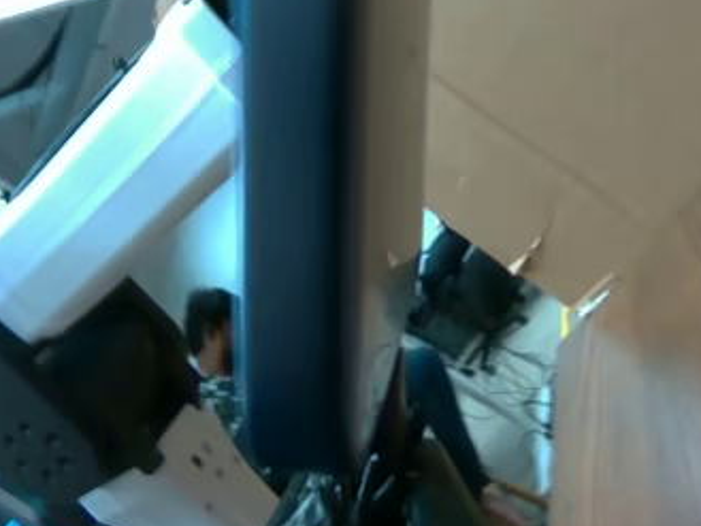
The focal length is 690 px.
Could you estimate how far the spot at (75, 241) is from the camera? Answer in a sentence.
Answer:
From the viewpoint of this photo, the spot at (75, 241) is 307 mm away.
Depth check: which is nearer the camera, the spot at (595, 510) or the spot at (28, 365)? Answer in a sentence.
Answer:
Checking the spot at (595, 510) against the spot at (28, 365), the one with less depth is the spot at (28, 365).
How much distance separates the camera from the spot at (154, 216)? Answer in a sentence.
Answer:
In this image, the depth of the spot at (154, 216) is roughly 294 mm.
what depth is the spot at (584, 248) at
Answer in a sentence.
Answer:
The z-distance from the camera to the spot at (584, 248) is 893 mm.
Calculate the distance from the spot at (11, 384) to the spot at (75, 241). Answer in a sentence.
Answer:
Measured in 3D, the distance from the spot at (11, 384) to the spot at (75, 241) is 76 mm.
